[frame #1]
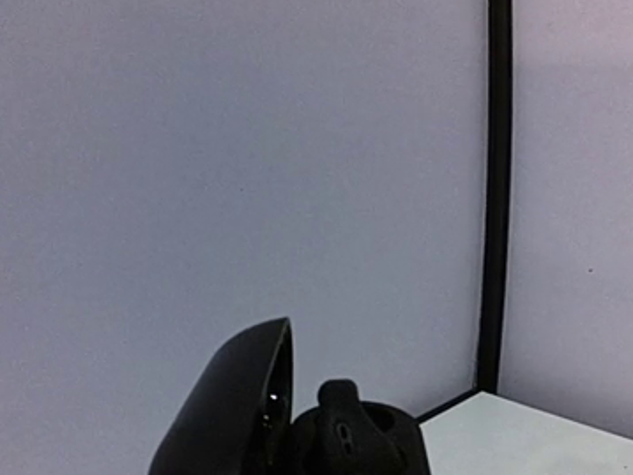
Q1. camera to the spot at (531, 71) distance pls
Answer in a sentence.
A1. Along the camera's viewing axis, the spot at (531, 71) is 908 mm out.

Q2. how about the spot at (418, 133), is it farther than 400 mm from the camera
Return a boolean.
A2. True

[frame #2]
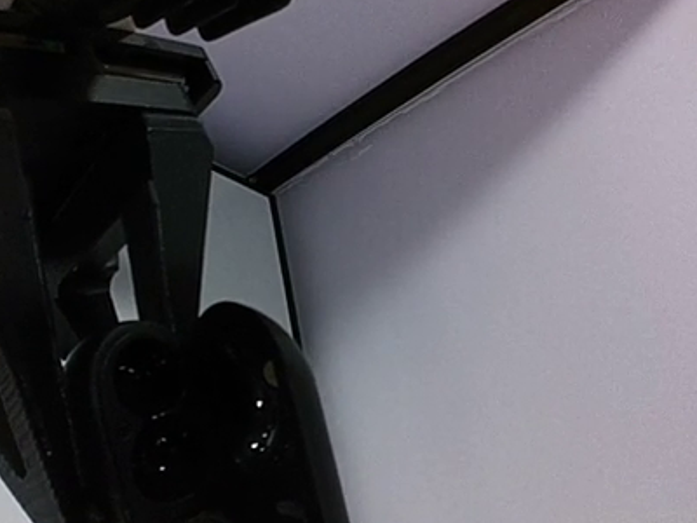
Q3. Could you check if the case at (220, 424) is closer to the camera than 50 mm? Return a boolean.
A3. False

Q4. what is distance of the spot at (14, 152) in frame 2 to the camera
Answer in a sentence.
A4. The distance between the lens and the spot at (14, 152) in frame 2 is 89 mm.

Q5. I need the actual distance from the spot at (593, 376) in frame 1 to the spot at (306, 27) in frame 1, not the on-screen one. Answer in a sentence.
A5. The distance separating the spot at (593, 376) in frame 1 and the spot at (306, 27) in frame 1 is roughly 684 mm.

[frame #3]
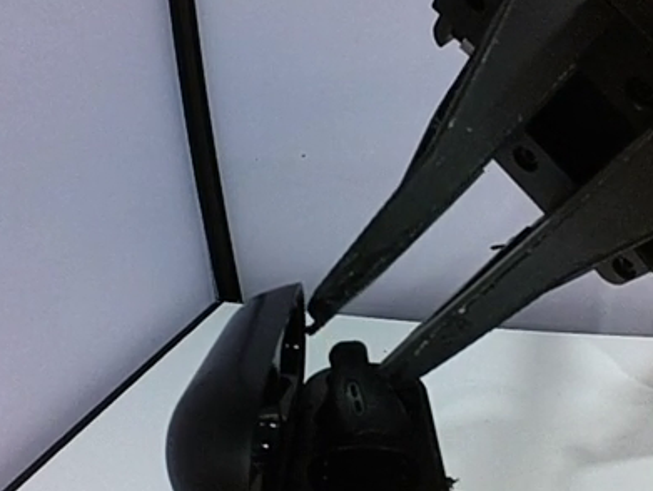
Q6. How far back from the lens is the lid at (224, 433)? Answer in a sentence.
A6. The z-distance from the camera to the lid at (224, 433) is 79 mm.

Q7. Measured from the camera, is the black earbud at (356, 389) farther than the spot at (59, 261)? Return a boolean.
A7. False

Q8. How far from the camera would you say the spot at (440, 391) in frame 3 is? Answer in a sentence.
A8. The distance between the lens and the spot at (440, 391) in frame 3 is 662 mm.

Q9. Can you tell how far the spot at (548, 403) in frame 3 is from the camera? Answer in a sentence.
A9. Looking through the camera, the spot at (548, 403) in frame 3 is about 604 mm away.

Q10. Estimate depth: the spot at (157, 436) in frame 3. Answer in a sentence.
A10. The distance between the lens and the spot at (157, 436) in frame 3 is 635 mm.

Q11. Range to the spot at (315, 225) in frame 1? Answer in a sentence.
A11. The estimated depth of the spot at (315, 225) in frame 1 from the camera is 745 mm.

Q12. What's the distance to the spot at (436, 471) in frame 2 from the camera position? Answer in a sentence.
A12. The spot at (436, 471) in frame 2 is at a depth of 628 mm.

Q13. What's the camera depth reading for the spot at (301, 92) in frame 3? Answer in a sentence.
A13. The image puts the spot at (301, 92) in frame 3 at a depth of 807 mm.

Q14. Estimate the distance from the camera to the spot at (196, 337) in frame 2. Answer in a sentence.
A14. Measured from the camera, the spot at (196, 337) in frame 2 is 103 mm away.

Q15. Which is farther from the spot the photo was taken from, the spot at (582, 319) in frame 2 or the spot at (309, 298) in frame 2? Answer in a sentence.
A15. Of the spot at (582, 319) in frame 2 and the spot at (309, 298) in frame 2, the one with the larger depth is the spot at (309, 298) in frame 2.

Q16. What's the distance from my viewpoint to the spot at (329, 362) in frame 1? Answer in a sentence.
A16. Relative to the camera, the spot at (329, 362) in frame 1 sits at a depth of 793 mm.

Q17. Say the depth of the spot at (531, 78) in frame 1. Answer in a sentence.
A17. From where the picture was taken, the spot at (531, 78) in frame 1 is about 910 mm away.

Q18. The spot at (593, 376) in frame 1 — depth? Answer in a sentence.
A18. Relative to the camera, the spot at (593, 376) in frame 1 sits at a depth of 885 mm.

